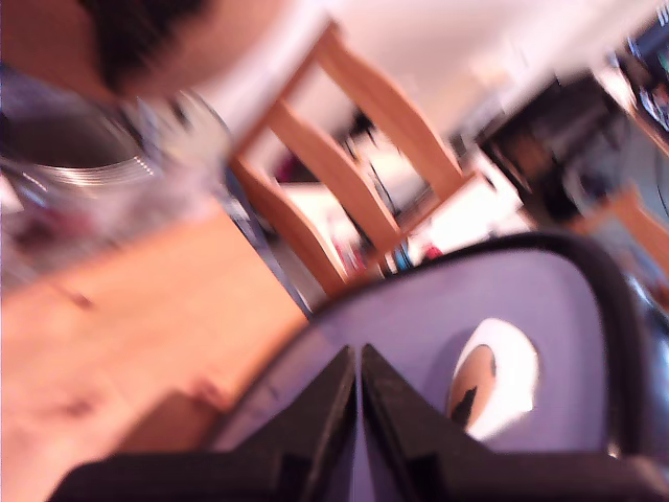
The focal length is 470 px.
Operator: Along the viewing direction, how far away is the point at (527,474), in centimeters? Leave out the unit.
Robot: 5.3
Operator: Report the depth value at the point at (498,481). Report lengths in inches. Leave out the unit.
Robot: 2.1
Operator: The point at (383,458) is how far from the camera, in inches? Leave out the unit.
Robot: 3.7
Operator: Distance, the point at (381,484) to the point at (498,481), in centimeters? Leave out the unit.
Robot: 5.3
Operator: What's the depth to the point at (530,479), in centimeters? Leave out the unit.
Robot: 5.3
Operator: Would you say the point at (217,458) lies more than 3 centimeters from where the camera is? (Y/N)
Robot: Y
